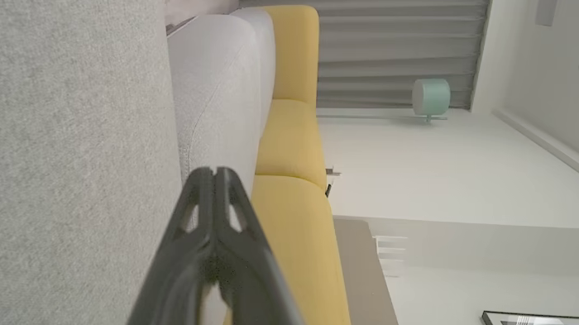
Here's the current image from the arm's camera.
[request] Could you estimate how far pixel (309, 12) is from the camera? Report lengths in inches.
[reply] ~110.4 in
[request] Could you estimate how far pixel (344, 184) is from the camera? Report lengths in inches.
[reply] ~96.3 in
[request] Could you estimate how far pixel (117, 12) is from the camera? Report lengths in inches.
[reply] ~8.8 in
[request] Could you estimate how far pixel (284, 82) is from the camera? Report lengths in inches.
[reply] ~112.3 in
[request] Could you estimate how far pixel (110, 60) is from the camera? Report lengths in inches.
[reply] ~8.4 in
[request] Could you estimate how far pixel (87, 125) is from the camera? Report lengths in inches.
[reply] ~7.4 in
